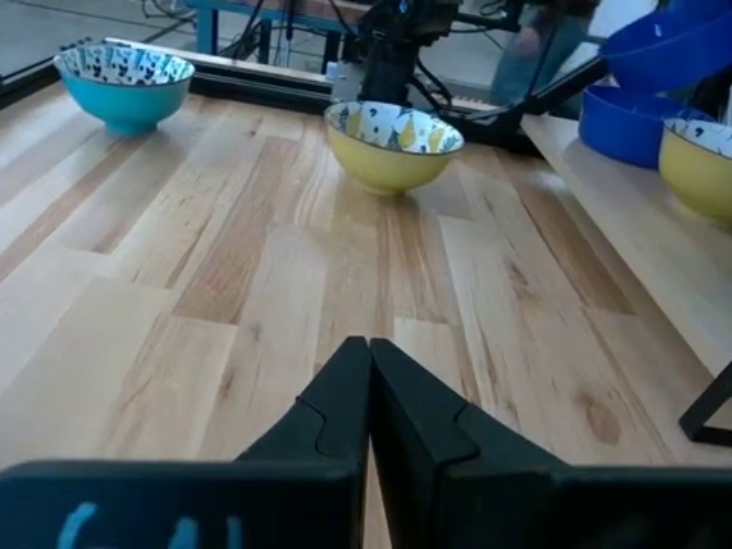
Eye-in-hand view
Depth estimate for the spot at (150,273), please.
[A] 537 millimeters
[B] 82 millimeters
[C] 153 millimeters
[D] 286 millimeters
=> D
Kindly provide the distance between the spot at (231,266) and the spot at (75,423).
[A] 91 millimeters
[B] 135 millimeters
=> B
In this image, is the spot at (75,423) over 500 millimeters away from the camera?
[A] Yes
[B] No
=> B
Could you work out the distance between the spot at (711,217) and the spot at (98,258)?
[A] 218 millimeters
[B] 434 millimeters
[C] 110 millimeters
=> B
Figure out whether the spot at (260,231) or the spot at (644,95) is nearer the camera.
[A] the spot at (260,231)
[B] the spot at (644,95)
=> A
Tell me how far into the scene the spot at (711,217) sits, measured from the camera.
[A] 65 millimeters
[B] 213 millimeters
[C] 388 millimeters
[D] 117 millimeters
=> C
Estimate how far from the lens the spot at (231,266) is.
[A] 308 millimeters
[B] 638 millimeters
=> A
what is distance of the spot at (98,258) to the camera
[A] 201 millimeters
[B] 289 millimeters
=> B
